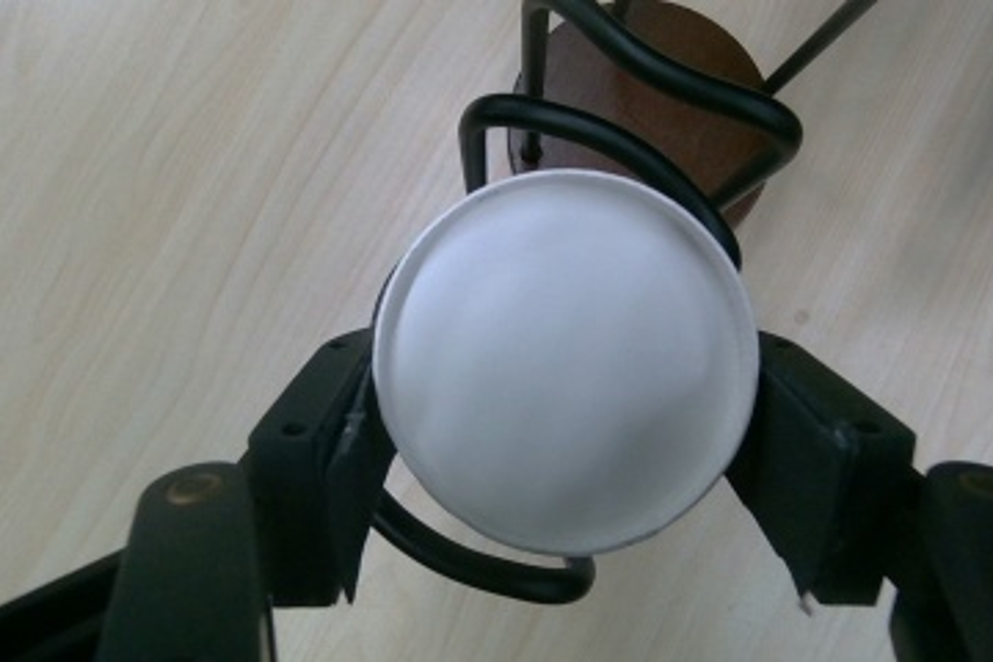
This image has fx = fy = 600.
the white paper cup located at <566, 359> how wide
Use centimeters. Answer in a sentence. It measures about 5 cm.
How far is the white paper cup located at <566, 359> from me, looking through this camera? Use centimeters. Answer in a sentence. It's 8 cm away.
